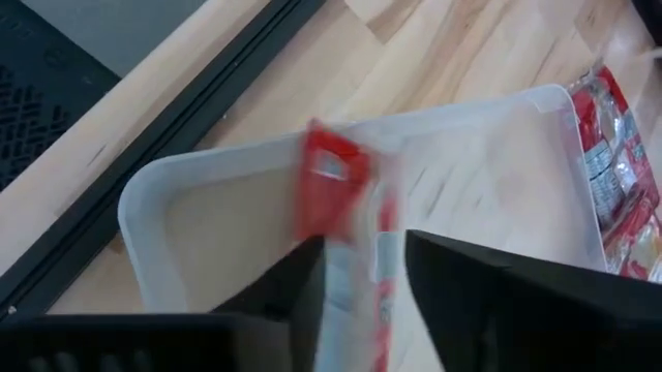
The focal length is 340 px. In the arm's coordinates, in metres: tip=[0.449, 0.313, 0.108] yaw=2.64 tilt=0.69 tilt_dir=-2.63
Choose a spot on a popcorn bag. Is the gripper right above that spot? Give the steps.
Popcorn bag: at (345, 199)
Spot straight below the gripper: (290, 255)
Offset right in the picture ≈ 0.034 m
Offset up in the picture ≈ 0.034 m
Picture right, in the arm's axes = (cos(yaw), sin(yaw)) = (cos(2.64), sin(2.64)) = (-0.877, 0.481)
Picture up, in the arm's axes = (-sin(yaw), cos(yaw)) = (-0.481, -0.877)
Move = offset right · picture right + offset up · picture up = 0.034 · (-0.877, 0.481) + 0.034 · (-0.481, -0.877) = (-0.046, -0.013) m
Goal = tip + move = (0.449, 0.313) + (-0.046, -0.013) = (0.403, 0.300) m
Length of the move = √((-0.046)² + (-0.013)²) = 0.048 m
Lined up (within 0.02 m)? 0.048 ≥ 0.02, so no
